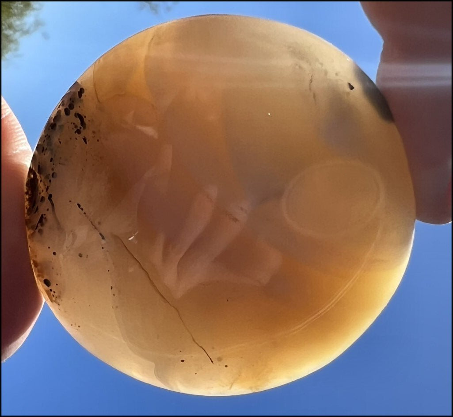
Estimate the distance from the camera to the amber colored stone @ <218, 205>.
around 7.4cm

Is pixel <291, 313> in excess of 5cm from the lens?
yes

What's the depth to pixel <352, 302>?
around 8.0cm

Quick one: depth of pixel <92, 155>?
around 7.8cm

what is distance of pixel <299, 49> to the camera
around 8.1cm

